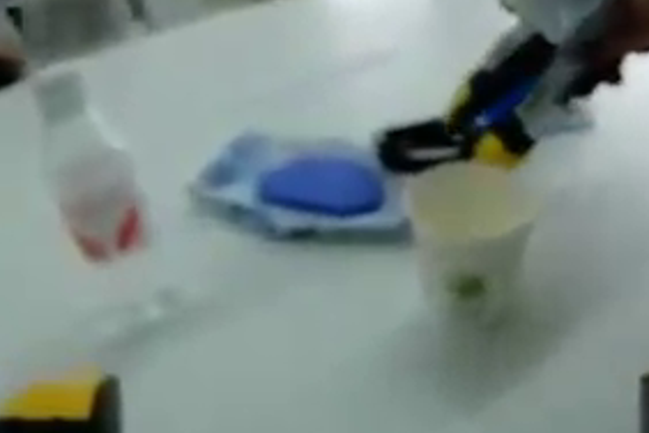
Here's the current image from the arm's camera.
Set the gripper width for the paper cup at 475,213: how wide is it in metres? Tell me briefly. Around 0.059 m across.
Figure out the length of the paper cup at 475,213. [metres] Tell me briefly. Looks like 0.088 m.
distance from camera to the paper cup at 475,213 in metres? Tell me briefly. The paper cup at 475,213 sits about 0.279 m away.
